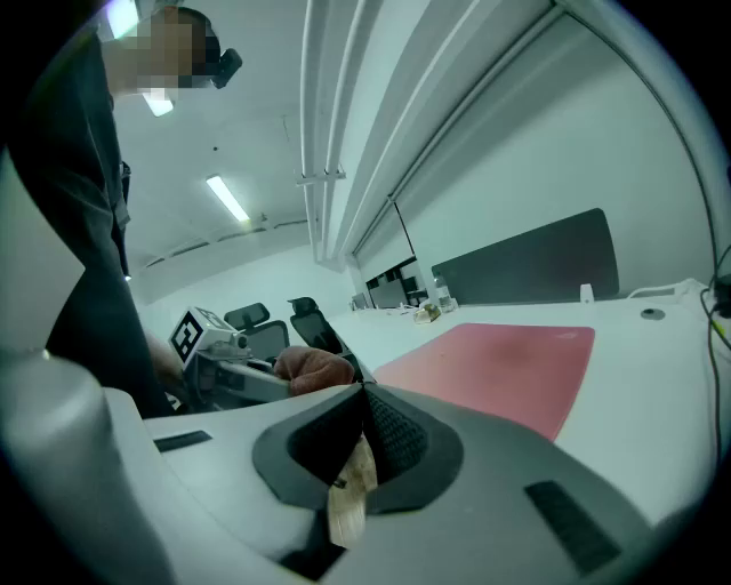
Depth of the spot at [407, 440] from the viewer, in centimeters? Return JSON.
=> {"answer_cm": 6.4}
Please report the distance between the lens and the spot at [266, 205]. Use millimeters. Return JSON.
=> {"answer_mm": 2547}
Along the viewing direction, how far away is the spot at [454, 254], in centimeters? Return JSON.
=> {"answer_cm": 104.5}
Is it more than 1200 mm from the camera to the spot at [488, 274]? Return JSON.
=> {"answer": false}
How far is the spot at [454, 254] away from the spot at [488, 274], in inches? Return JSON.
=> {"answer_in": 19.1}
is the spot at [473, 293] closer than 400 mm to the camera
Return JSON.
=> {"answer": false}
